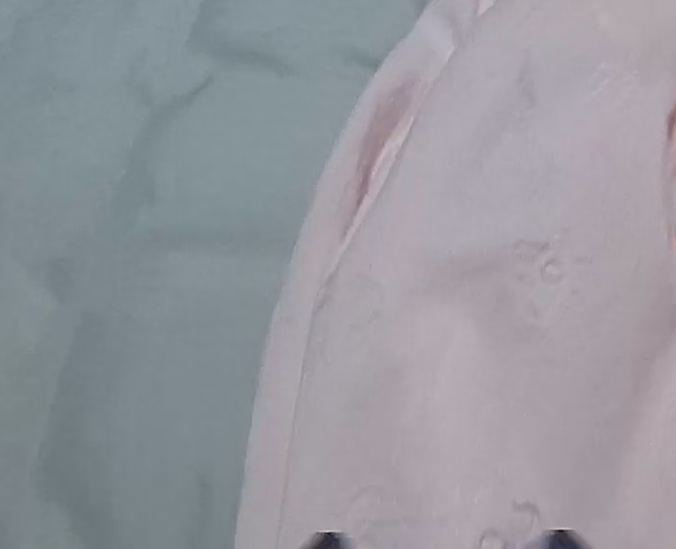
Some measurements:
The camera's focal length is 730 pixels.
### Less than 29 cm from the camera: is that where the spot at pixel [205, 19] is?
nope

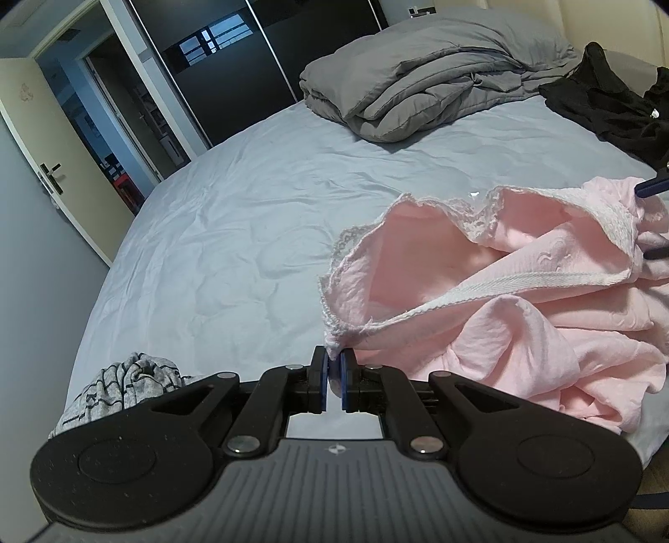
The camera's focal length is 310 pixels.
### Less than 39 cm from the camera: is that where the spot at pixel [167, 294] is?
nope

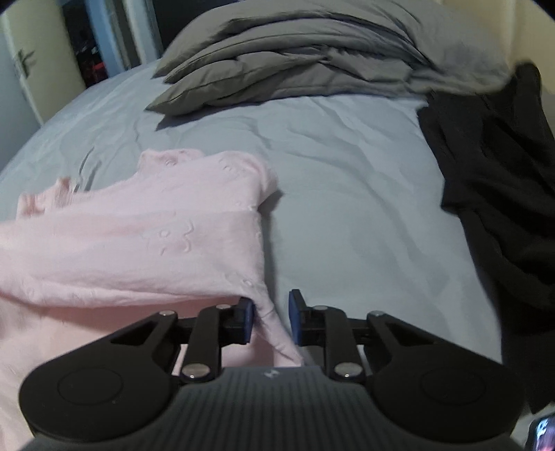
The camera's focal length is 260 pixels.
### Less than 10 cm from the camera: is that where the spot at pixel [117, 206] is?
nope

